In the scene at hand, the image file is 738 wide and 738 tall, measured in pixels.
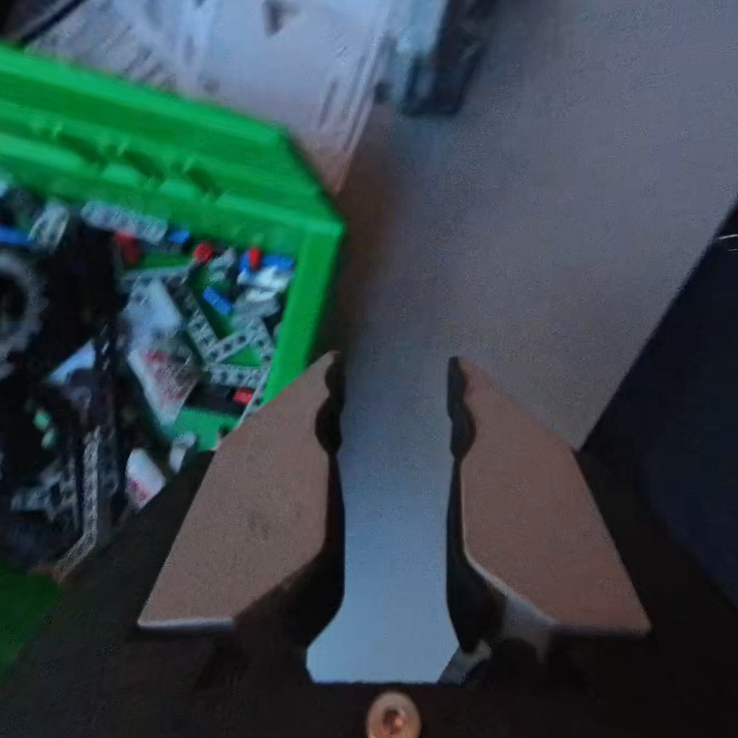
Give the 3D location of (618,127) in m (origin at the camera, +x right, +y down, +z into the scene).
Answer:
(0.130, -0.123, 0.238)

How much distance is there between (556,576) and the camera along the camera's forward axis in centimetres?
6.5

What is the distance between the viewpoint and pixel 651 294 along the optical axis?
0.233 metres

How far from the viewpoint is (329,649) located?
232 mm

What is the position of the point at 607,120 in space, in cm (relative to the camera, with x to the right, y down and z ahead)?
(12.4, -12.6, 23.9)

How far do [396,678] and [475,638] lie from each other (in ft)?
0.649

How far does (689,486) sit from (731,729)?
29.1cm

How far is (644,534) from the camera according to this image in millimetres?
71

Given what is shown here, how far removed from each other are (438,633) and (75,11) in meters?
0.367

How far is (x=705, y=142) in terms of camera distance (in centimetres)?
23.5

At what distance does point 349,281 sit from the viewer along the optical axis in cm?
24.3

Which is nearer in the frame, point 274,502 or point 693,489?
point 274,502

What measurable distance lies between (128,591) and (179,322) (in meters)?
0.178

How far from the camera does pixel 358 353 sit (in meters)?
0.241

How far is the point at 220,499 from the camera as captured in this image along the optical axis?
0.083 m

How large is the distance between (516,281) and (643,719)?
21.3cm

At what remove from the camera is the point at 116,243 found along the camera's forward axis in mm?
240

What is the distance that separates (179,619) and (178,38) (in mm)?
280

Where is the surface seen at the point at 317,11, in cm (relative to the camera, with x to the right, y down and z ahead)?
(-2.3, -17.3, 24.2)
